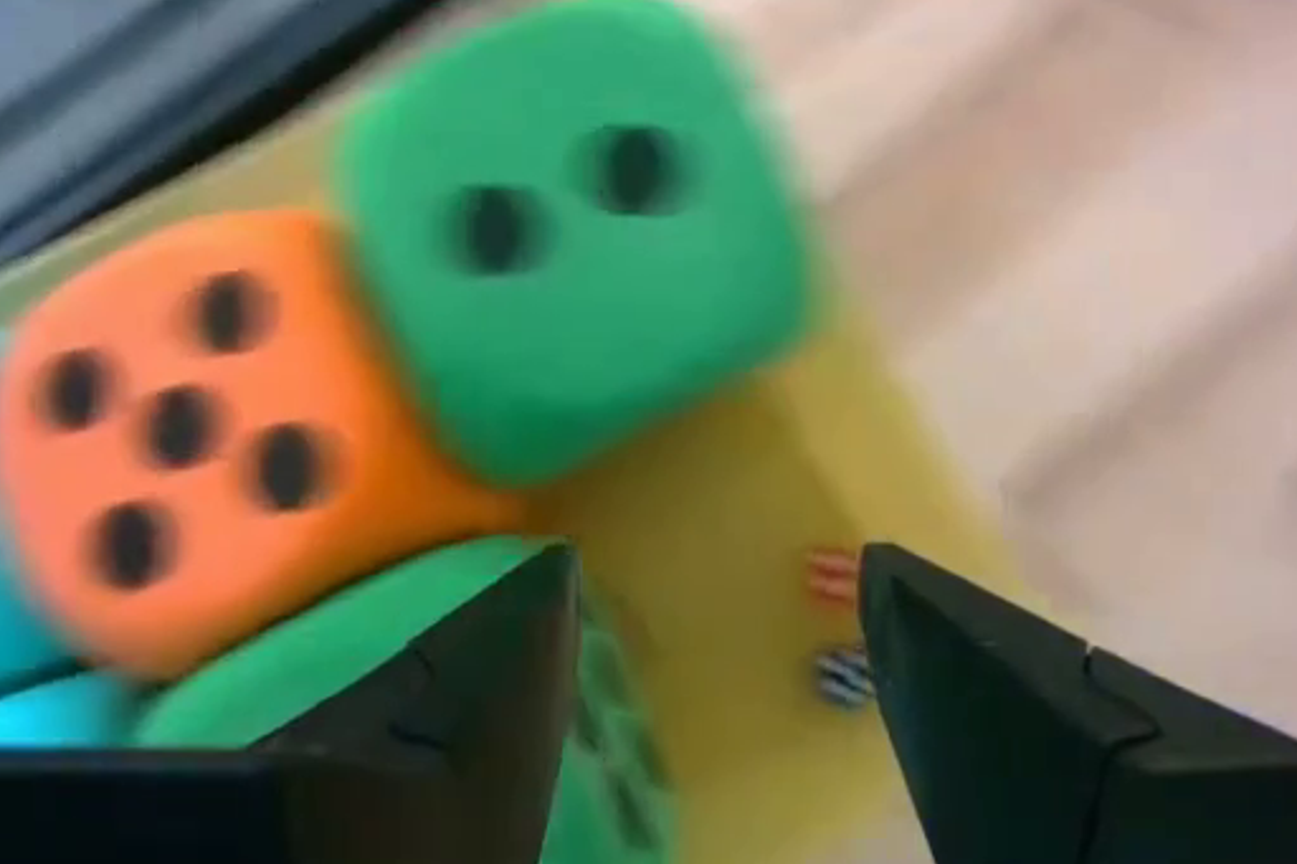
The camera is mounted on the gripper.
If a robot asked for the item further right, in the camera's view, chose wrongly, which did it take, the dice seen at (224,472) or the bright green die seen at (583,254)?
The dice
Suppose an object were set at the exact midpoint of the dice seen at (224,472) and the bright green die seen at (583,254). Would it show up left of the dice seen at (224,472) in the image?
No
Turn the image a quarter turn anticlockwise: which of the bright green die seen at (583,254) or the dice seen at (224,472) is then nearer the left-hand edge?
The bright green die
